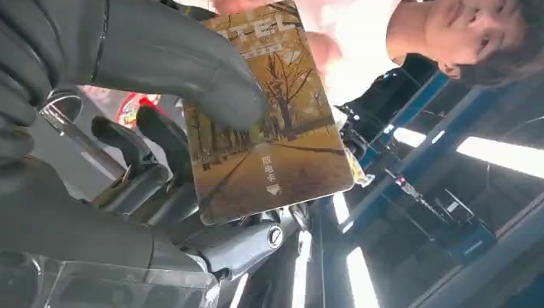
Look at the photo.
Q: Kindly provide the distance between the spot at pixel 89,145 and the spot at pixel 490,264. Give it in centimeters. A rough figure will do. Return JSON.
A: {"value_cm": 253}
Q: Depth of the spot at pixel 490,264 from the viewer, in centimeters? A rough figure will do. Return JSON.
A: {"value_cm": 204}
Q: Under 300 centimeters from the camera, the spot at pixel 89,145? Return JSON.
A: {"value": true}
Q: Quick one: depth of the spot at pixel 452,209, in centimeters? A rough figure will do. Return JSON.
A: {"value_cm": 207}
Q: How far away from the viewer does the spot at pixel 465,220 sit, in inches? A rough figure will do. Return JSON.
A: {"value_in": 80}
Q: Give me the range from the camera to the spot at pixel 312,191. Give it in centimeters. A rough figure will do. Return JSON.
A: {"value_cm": 12}
